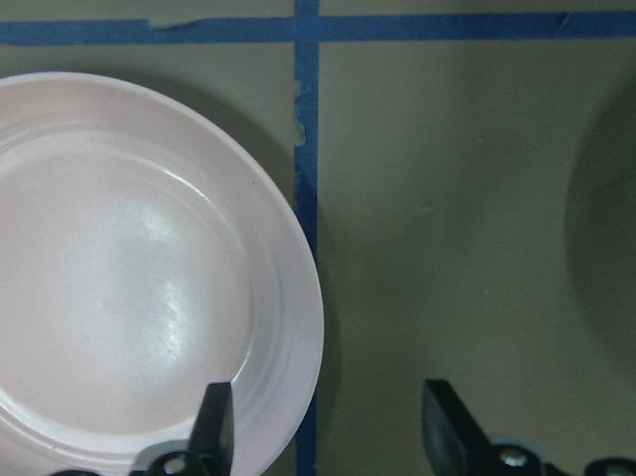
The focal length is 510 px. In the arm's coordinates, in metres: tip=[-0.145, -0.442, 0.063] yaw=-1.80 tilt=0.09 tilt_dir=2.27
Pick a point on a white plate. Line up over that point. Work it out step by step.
White plate: at (123, 262)
Where the gripper would land: (324, 339)
Error right in the image ≈ -0.091 m
Error up in the image ≈ 0.029 m
Image right, in the arm's axes = (cos(yaw), sin(yaw)) = (cos(-1.80), sin(-1.80)) = (-0.227, -0.974)
Image up, in the arm's axes = (-sin(yaw), cos(yaw)) = (0.974, -0.227)
Move = error right × image right + error up × image up = -0.091 × (-0.227, -0.974) + 0.029 × (0.974, -0.227) = (0.049, 0.082) m
Goal = tip + move = (-0.145, -0.442) + (0.049, 0.082) = (-0.096, -0.360) m
Length of the move = √(0.049² + 0.082²) = 0.096 m
Already lined up (within 0.02 m)? 0.096 ≥ 0.02, so no
